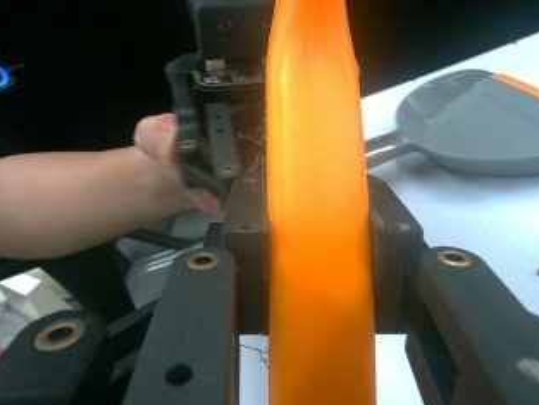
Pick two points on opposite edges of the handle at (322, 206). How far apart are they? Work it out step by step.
Physical span ≈ 2.3 cm
Edges: (267, 207), (368, 206)
Span in pixels = √((368 − 267)² + (207 − 206)²) = 101 px
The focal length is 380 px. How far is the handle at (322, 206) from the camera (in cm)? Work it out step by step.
Distance = focal length × physical span / span in pixels = 380 × 2.3 / 101 = 8.7 cm
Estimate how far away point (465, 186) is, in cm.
30.3
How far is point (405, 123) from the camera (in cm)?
35.4
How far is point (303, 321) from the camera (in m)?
0.08
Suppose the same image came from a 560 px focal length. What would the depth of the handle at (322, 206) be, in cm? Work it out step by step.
Distance = focal length × physical span / span in pixels = 560 × 2.3 / 101 = 12.8 cm
